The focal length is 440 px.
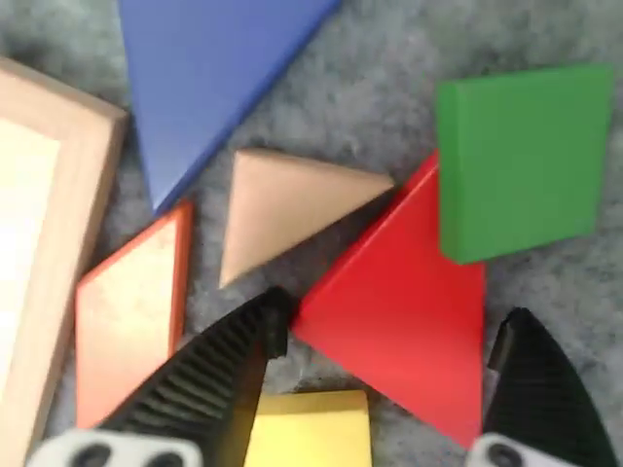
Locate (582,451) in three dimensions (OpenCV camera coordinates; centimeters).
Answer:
(4.6, 3.7, 7.3)

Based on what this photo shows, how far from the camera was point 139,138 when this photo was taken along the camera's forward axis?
92 mm

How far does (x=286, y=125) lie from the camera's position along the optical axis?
97 millimetres

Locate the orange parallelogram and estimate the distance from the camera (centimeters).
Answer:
(131, 312), 11.3 centimeters

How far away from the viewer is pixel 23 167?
0.100 m

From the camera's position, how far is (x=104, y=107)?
0.305 ft

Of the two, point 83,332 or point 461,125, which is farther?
point 83,332

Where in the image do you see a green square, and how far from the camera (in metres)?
(520, 161), 0.087 metres

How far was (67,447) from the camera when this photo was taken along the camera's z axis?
7.0 cm

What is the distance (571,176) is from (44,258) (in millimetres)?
116

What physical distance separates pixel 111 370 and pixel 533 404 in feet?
0.330

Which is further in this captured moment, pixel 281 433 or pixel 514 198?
pixel 281 433

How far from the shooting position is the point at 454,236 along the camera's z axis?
0.092 metres

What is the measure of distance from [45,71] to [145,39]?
0.029m

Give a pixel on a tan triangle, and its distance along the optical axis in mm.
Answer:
(282,204), 94 mm

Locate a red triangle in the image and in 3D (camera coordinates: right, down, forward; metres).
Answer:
[398, 303], at (0.022, 0.018, 0.104)

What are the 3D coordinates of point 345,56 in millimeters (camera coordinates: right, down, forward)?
(8, -35, 92)

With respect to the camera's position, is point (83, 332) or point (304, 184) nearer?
point (304, 184)

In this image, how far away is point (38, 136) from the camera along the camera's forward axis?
0.096 m

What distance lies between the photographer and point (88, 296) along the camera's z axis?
108mm
